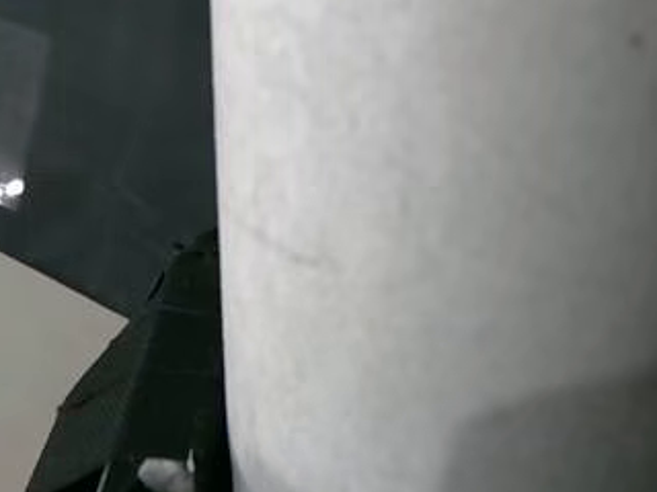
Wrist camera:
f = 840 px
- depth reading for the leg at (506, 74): 4.8 cm
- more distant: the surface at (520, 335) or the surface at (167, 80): The surface at (167, 80)
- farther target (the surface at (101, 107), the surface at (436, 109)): The surface at (101, 107)
